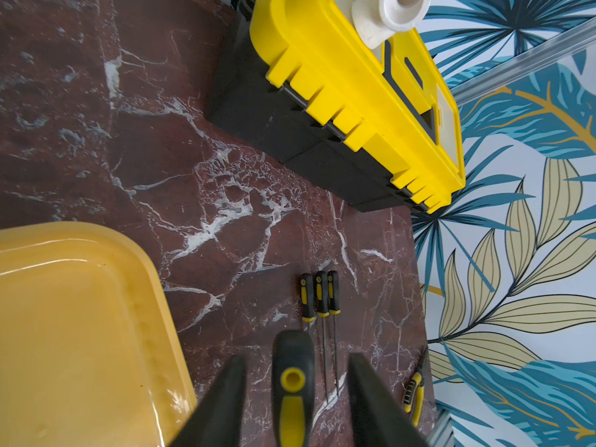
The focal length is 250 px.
- camera range to the point at [256, 287] (cm): 31
- the point at [514, 190] depth estimate (cm): 55
- the point at [141, 387] depth (cm): 21
- far object the point at [360, 282] vs the point at [505, 180]: point at [505, 180]
- range to the point at [207, 157] (cm): 29
- sensor-to-point at [214, 354] distance (cm): 26
